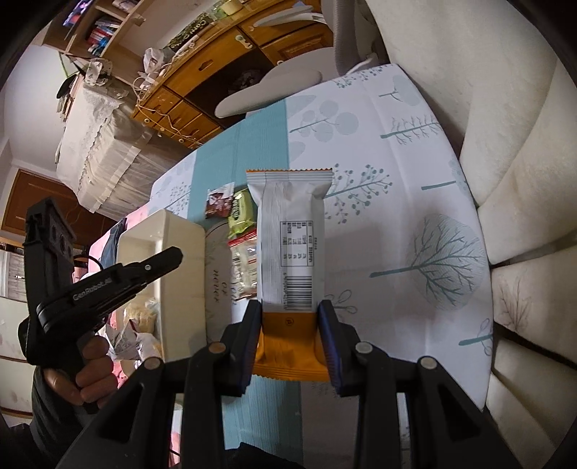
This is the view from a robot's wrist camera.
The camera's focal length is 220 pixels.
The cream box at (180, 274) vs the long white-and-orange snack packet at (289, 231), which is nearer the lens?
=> long white-and-orange snack packet
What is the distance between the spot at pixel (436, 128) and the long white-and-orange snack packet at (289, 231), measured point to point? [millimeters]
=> 235
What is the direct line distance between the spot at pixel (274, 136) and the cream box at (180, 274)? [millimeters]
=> 251
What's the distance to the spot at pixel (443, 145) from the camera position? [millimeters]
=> 188
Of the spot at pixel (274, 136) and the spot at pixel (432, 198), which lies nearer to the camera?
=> spot at pixel (432, 198)
